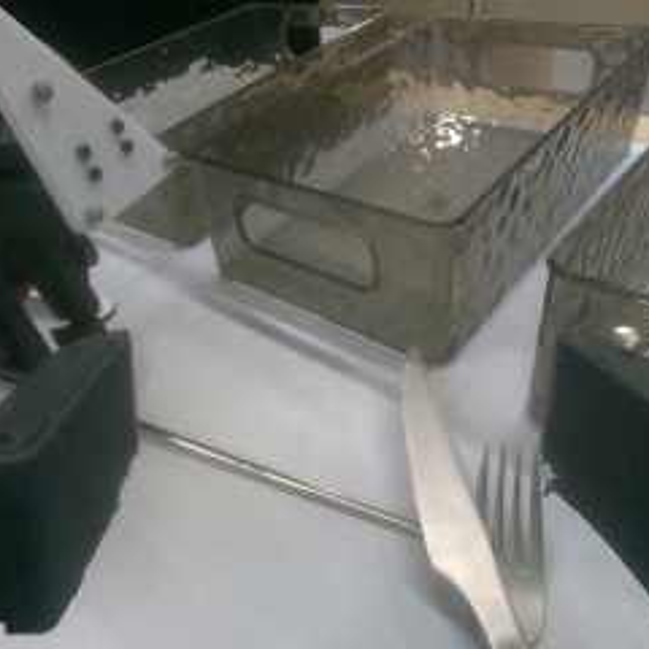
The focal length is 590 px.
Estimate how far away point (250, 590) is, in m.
0.202
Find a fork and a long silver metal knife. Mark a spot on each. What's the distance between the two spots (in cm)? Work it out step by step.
Fork: at (515, 534), depth ≈ 20.5 cm
Long silver metal knife: at (461, 547), depth ≈ 19.0 cm
Gap in the image plane ≈ 2.3 cm
Depth gap = 20.5 - 19.0 = 1.5 cm
Distance = √(gap in the image plane² + depth gap²) = √(2.3² + 1.5²) = 2.7 cm
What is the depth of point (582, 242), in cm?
21.5
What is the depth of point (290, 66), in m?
0.395
